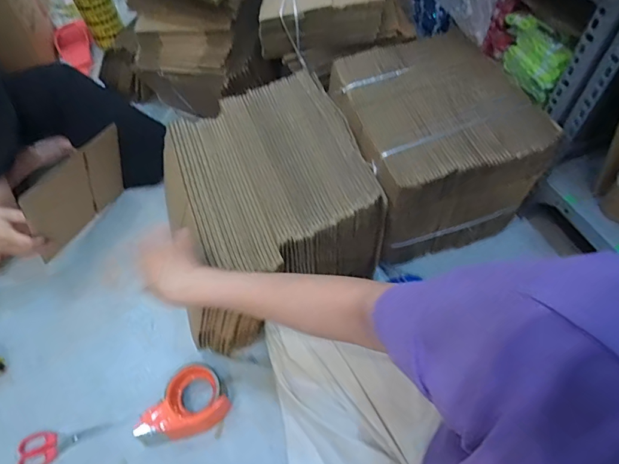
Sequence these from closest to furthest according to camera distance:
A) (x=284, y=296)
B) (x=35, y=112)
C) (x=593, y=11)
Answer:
(x=284, y=296) → (x=593, y=11) → (x=35, y=112)

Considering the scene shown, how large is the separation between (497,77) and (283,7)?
0.436 meters

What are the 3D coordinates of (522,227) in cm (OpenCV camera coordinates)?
(46.7, -1.0, 90.6)

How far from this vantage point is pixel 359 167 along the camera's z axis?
651 millimetres

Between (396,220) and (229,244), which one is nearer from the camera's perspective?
(229,244)

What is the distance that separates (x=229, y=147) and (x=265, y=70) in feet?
1.346

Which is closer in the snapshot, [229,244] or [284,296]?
[284,296]

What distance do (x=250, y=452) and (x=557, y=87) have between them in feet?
2.574

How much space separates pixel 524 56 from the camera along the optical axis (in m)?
0.764

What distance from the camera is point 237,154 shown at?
0.692 metres

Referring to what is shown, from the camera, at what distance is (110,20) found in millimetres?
1289

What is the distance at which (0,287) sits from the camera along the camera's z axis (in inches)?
34.58

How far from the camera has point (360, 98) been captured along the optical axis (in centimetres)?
74.8

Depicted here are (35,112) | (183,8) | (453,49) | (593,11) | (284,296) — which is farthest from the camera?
(35,112)

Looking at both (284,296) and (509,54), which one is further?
(509,54)

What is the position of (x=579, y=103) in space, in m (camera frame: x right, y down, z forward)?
(0.443, -0.210, 0.677)

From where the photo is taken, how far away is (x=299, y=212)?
24.10 inches

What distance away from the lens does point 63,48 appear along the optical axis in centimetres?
136.9

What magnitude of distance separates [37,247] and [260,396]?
49.5 centimetres

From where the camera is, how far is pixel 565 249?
2.855 feet

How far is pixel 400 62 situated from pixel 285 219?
40.6cm

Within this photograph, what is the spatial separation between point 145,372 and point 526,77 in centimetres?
88.6

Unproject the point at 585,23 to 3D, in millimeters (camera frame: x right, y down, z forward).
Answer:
(412, -311, 616)
